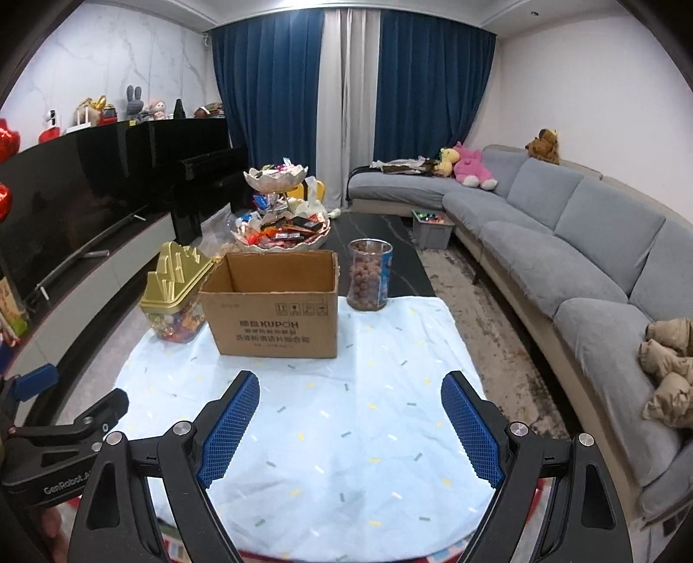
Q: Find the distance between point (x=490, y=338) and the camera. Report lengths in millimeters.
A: Estimated at 1108 mm.
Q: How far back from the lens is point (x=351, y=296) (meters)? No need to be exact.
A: Somewhere near 0.61 m.
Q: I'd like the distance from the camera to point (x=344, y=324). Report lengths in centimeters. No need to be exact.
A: Its depth is about 57 cm.
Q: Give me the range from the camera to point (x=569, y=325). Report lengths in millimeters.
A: 663 mm or so.
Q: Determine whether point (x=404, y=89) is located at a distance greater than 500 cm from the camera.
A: no
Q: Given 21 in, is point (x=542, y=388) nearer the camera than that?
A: no
